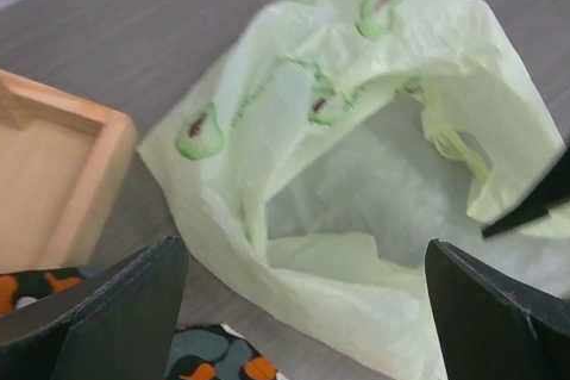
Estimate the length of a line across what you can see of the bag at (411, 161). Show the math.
Real size: about 27.7 cm
Endpoints: (234, 289), (528, 78)
Apparent size = sqrt((528 - 234)^2 + (289 - 78)^2) = 362 px
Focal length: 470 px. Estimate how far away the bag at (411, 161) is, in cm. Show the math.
Distance from the camera = focal length * real size / apparent size = 470 * 27.7 / 362 = 36.0 cm
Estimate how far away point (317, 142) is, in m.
0.365
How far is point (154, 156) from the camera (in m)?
0.397
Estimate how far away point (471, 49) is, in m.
0.355
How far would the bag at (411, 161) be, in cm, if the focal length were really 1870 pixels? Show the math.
Distance from the camera = focal length * real size / apparent size = 1870 * 27.7 / 362 = 143.1 cm
